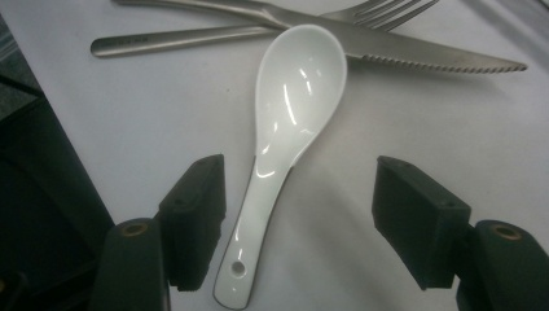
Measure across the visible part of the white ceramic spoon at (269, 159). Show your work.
True size ≈ 13.3 cm
Opposite edges: (215, 295), (322, 27)
Size in pixels = √((322 − 215)² + (295 − 27)²) = 289 px
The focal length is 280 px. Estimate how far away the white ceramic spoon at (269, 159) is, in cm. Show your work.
Depth = focal length × true size / size in pixels = 280 × 13.3 / 289 = 12.9 cm
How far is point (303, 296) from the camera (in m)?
0.127
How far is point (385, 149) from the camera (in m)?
0.139
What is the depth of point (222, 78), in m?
0.157
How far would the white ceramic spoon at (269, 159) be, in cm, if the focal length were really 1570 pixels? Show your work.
Depth = focal length × true size / size in pixels = 1570 × 13.3 / 289 = 72.3 cm
